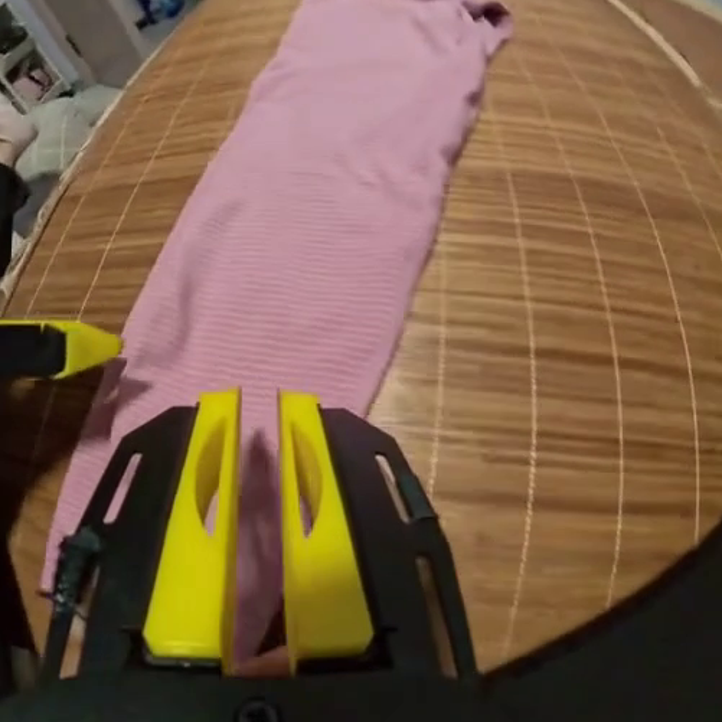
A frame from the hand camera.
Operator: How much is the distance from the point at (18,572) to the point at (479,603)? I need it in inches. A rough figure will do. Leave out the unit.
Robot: 14
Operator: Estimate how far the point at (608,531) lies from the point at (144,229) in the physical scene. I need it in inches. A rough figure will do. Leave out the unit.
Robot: 18
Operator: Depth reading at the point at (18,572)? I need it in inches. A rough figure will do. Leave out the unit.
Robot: 9
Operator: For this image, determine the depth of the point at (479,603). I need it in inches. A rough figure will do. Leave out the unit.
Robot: 9
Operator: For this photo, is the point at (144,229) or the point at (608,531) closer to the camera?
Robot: point at (608,531)
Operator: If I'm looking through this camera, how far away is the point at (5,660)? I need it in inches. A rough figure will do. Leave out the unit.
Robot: 7
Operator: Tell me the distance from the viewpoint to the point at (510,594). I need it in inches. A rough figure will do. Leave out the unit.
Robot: 9
